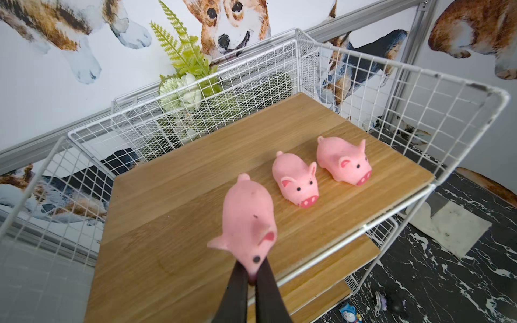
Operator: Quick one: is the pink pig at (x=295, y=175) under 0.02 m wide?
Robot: No
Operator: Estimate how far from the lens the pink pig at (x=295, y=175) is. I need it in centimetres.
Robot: ~14.4 cm
